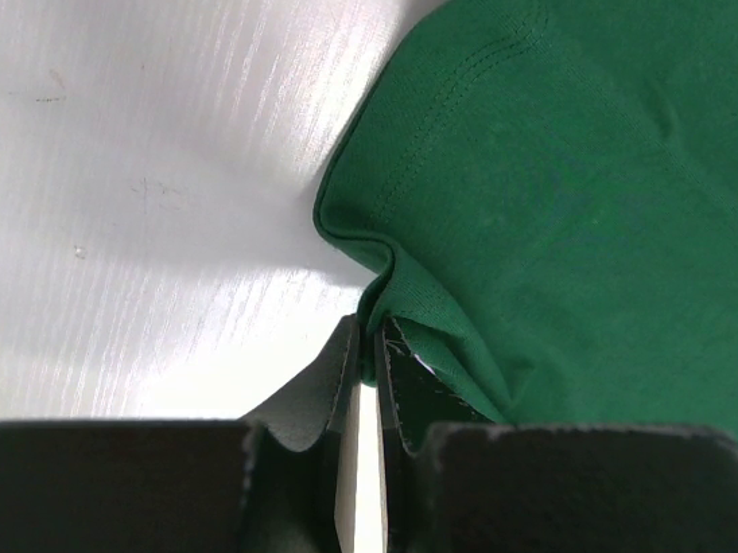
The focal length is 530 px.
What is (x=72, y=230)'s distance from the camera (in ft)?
0.462

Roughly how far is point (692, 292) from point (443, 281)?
0.114 meters

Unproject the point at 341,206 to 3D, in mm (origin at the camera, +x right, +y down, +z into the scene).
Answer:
(-8, -21, 158)

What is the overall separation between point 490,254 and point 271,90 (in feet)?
0.297

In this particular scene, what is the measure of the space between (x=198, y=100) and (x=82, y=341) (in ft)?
0.261

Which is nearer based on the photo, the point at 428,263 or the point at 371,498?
the point at 428,263

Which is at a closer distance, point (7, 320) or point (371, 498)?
point (7, 320)

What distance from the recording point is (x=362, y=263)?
16.5 centimetres

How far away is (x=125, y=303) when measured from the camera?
0.154m

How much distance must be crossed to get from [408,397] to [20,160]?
0.372ft

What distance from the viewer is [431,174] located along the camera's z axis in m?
0.162

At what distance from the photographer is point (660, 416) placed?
25.1cm

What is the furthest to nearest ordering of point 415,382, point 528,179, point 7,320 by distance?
point 528,179 > point 7,320 > point 415,382

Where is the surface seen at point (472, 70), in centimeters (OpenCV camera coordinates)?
(2.9, -5.9, 14.9)

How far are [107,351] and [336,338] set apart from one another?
80 millimetres

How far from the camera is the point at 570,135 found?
167 mm

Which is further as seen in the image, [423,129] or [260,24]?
[423,129]

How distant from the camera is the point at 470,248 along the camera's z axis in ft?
0.583

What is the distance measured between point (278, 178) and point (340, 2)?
48 millimetres

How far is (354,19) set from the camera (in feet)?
0.437

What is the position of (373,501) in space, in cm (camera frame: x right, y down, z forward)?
(0.2, 9.0, 21.2)

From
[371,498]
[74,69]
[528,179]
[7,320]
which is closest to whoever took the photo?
[74,69]

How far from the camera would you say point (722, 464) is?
0.105 feet
